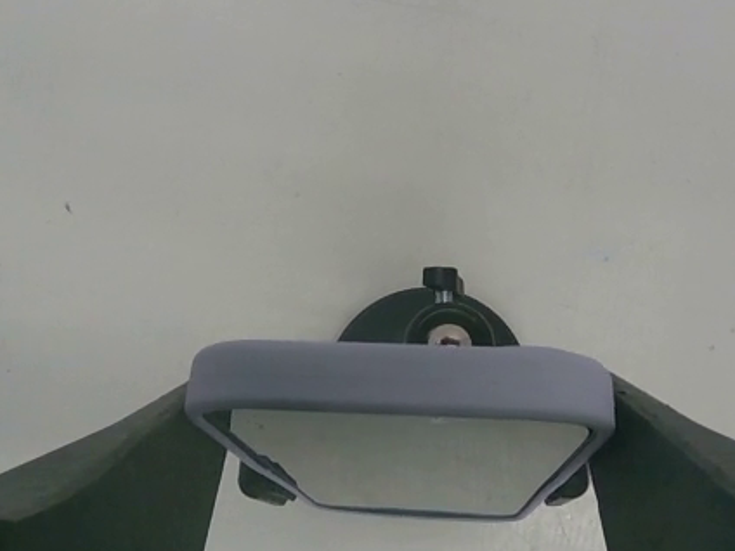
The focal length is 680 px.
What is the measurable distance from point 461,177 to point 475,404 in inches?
12.34

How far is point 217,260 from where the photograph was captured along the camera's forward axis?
40.0 centimetres

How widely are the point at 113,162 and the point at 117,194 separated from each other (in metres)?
0.022

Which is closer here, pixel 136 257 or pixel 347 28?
pixel 136 257

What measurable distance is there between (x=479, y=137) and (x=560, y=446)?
0.316 m

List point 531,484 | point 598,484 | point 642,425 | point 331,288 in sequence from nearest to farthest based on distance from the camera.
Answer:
point 642,425 → point 598,484 → point 531,484 → point 331,288

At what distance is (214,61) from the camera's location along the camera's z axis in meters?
0.437

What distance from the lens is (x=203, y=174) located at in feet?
1.364

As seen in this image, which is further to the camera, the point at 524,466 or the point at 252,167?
the point at 252,167

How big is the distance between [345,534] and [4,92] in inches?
13.37

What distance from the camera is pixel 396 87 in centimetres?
42.6

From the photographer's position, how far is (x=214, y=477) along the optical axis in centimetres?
13.8

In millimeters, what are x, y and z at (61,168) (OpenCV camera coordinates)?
(-184, -64, 421)

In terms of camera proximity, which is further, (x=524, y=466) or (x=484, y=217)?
(x=484, y=217)

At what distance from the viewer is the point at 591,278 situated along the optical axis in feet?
1.270

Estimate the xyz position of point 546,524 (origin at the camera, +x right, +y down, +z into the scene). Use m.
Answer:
(0.096, 0.133, 0.351)

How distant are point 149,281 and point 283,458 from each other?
276 millimetres

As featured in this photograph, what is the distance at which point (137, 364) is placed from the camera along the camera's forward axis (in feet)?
1.266

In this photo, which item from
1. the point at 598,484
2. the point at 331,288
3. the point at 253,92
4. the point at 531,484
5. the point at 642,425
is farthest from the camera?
the point at 253,92

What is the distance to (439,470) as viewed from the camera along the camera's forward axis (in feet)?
0.490

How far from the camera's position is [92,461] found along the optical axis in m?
0.095

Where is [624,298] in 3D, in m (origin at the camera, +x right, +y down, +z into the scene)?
(0.149, 0.014, 0.383)

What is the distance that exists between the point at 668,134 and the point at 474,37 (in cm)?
13.6
